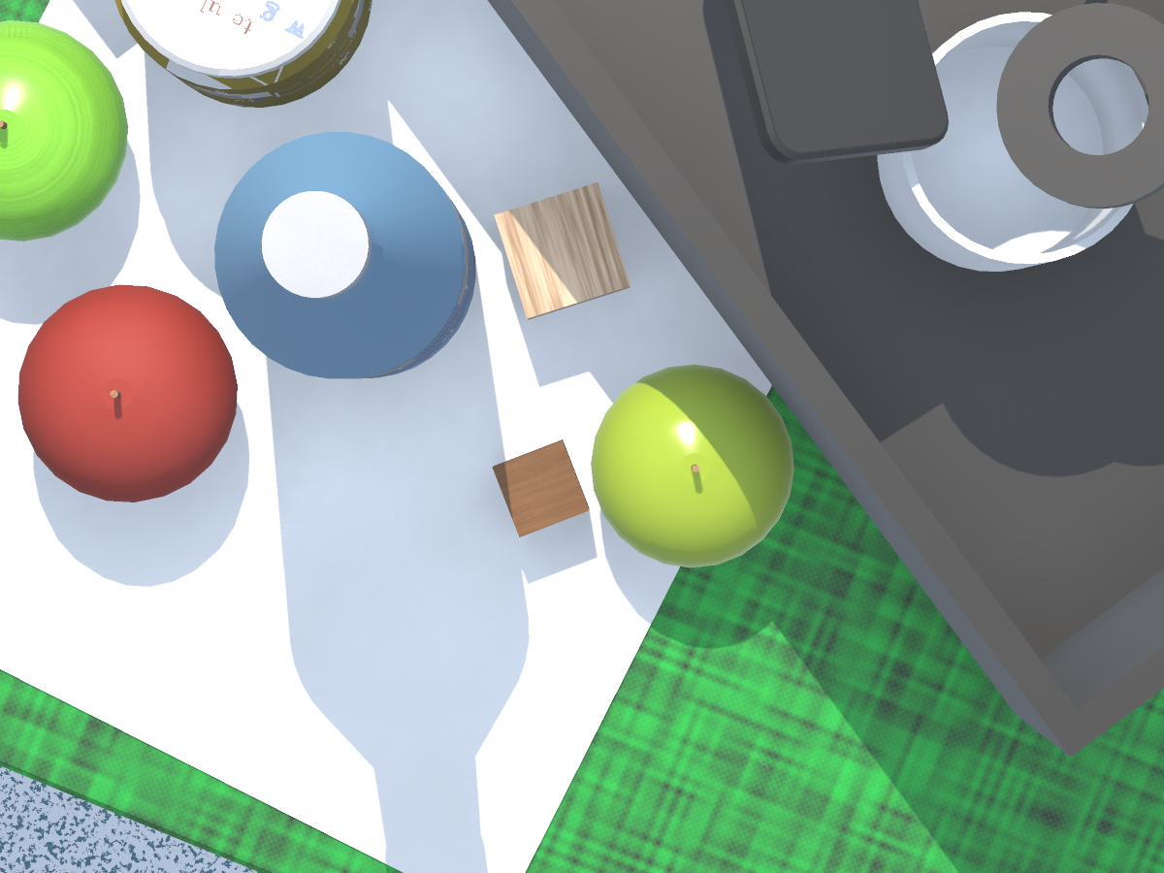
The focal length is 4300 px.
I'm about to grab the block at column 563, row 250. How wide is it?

0.04 m

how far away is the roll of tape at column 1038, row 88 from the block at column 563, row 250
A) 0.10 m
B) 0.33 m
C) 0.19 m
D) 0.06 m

C

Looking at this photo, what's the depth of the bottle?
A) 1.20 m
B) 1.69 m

A

